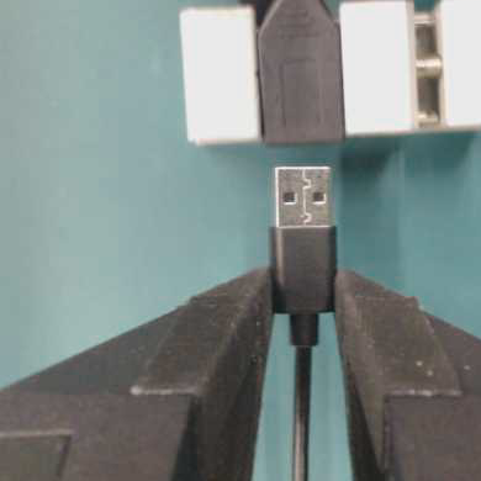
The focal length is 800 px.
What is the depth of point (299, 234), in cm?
17.5
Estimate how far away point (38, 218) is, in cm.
21.8
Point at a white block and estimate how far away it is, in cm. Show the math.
Position in the image: (218, 36)
Edges: (217, 8), (223, 141)
Span in pixels = sqrt((223 - 217)^2 + (141 - 8)^2) = 133 px
Real span ≈ 3.1 cm
Depth = focal length * real span / span in pixels = 800 * 3.1 / 133 = 18.6 cm
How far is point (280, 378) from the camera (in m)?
0.222
